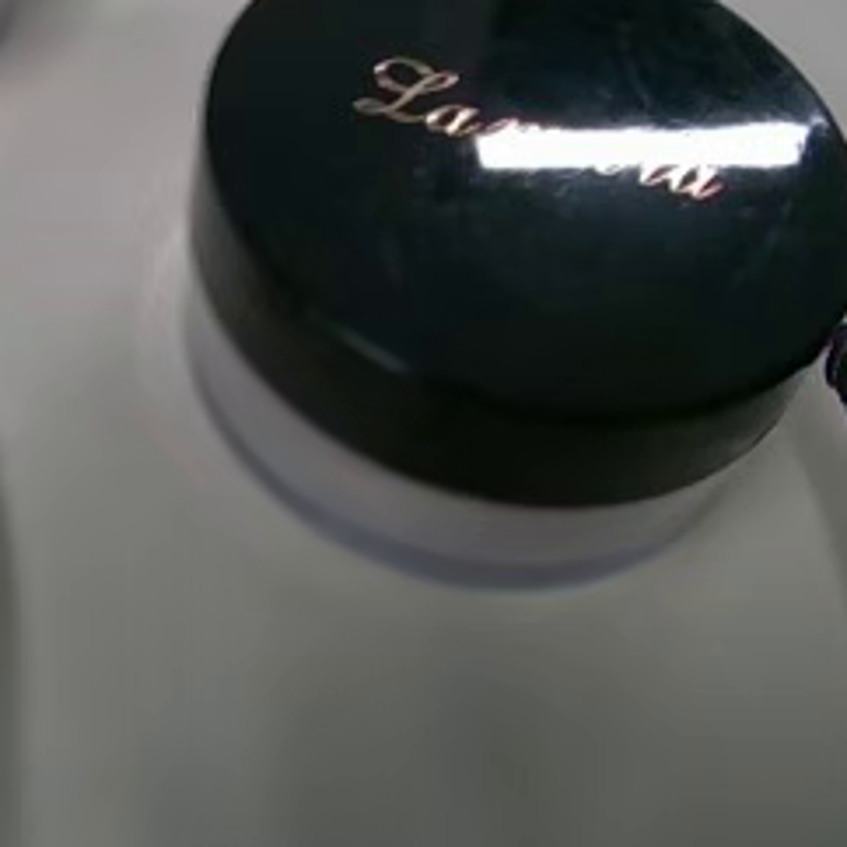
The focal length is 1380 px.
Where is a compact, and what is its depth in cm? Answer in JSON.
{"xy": [530, 218], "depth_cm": 10.3}
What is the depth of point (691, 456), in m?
0.099
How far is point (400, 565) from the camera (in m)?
0.112
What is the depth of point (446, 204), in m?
0.103
